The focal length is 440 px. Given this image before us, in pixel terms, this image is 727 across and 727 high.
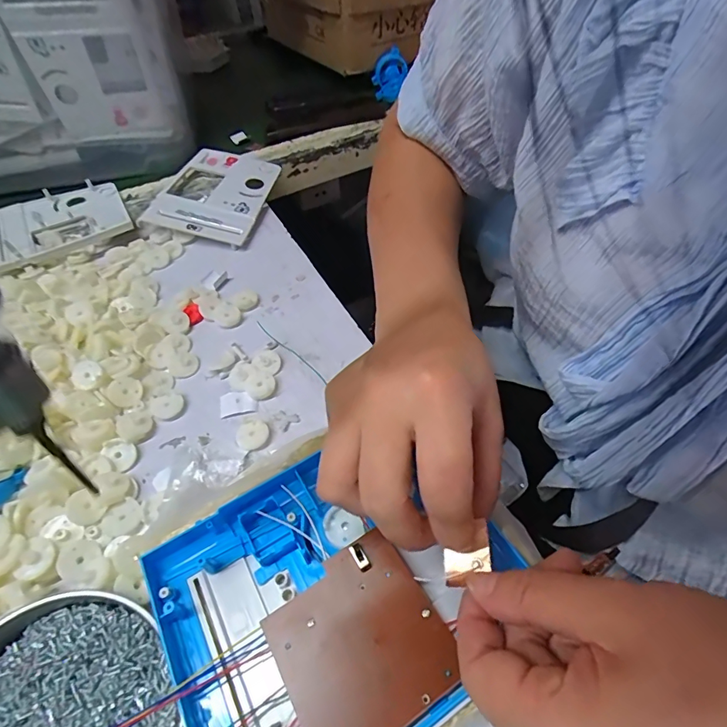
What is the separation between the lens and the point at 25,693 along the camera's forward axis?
0.218 m

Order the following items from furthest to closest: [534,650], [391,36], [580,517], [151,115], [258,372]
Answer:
1. [391,36]
2. [151,115]
3. [258,372]
4. [580,517]
5. [534,650]

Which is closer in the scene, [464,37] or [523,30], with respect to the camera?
[523,30]

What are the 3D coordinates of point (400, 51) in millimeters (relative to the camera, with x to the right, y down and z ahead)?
(56, -469, 655)

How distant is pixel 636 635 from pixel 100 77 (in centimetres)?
66.3

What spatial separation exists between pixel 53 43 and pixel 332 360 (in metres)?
0.442

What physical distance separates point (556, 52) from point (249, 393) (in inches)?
11.01

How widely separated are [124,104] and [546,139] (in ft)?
1.692

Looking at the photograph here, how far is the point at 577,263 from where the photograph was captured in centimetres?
22.1

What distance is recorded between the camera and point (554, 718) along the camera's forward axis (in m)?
0.130

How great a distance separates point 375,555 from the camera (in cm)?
21.9

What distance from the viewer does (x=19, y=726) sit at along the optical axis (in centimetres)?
21.1

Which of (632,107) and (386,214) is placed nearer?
(632,107)

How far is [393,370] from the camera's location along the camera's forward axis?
0.637 feet

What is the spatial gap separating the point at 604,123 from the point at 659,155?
34 millimetres

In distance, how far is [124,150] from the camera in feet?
1.817

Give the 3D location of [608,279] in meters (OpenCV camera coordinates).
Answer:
(0.117, -0.040, 0.208)

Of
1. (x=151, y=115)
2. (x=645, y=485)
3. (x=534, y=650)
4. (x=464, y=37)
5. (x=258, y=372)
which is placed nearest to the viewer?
(x=534, y=650)

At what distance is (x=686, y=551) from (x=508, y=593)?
17.0cm

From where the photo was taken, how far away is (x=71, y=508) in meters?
0.275

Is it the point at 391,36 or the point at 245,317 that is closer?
the point at 245,317

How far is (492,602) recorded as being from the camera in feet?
0.569

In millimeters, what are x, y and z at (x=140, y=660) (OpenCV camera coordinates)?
(-116, 154, 225)
